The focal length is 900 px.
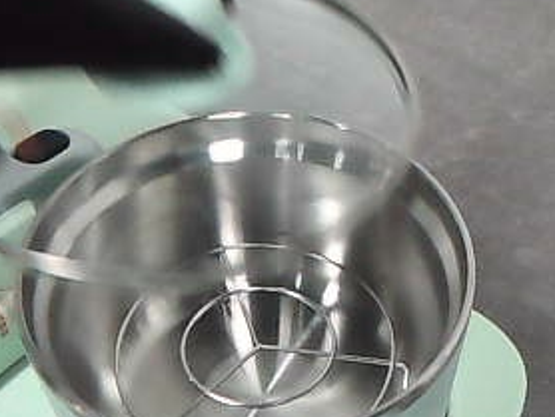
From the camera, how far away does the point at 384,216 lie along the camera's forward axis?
1.181 feet

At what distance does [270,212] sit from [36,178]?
0.092 meters

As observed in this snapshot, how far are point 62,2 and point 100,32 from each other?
0.010 m

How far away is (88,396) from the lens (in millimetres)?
315

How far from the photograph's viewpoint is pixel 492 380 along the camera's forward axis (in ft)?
1.254

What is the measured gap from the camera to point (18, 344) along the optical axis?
38.6 centimetres

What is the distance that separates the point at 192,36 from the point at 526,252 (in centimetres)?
32.8

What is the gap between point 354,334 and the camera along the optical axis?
368 mm

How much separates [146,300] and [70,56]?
0.157 m

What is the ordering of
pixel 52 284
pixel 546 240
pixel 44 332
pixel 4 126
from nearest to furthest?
1. pixel 44 332
2. pixel 52 284
3. pixel 4 126
4. pixel 546 240

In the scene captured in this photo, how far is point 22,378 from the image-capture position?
0.388 metres

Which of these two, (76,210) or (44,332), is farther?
(76,210)

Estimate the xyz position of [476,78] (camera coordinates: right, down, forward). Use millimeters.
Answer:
(139, -92, 627)

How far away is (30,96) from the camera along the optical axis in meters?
0.465

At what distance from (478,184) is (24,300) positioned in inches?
12.60

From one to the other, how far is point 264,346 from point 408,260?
0.071 m

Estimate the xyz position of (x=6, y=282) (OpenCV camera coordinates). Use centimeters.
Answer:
(-10.9, 3.1, 38.1)

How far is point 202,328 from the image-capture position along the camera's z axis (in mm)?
374

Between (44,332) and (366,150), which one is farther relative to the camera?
(366,150)

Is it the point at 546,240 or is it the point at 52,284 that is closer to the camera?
the point at 52,284

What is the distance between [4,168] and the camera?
0.374 meters

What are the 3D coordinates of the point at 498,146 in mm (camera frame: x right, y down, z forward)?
(143, -41, 576)

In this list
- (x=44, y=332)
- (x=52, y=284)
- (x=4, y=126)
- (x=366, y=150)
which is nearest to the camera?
(x=44, y=332)
